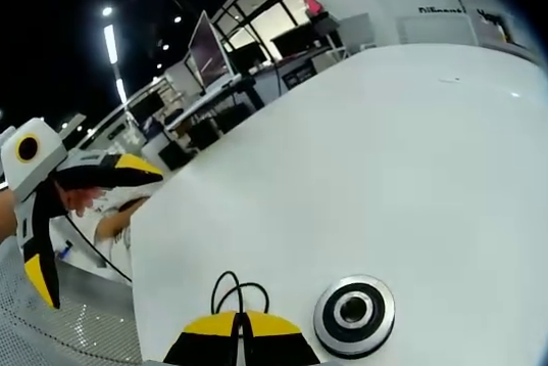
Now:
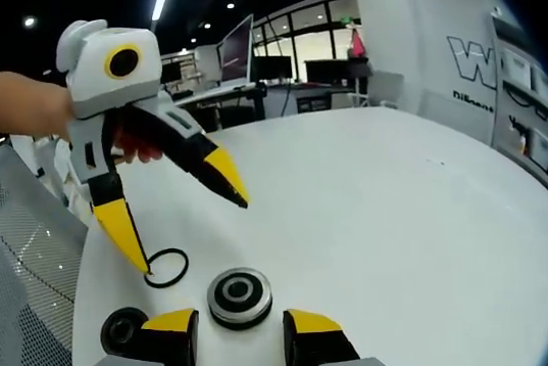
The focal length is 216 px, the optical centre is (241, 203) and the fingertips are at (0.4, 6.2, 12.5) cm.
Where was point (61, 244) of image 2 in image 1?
[113, 317]
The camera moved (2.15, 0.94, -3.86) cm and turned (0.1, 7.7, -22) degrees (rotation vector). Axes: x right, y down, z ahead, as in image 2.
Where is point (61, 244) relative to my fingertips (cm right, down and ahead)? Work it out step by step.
In image 1: (113, 317)
Lens distortion: too large to triangulate
Estimated depth ≈ 20.8 cm
Right of the camera ≈ -23.6 cm
Down from the camera ≈ 5.4 cm
Offset = (right, down, depth) - fingertips = (-23.6, 5.4, 20.8) - (0.4, 6.2, 12.5) = (-24.0, -0.8, 8.3) cm
Would closing now pinch that exact spot? no
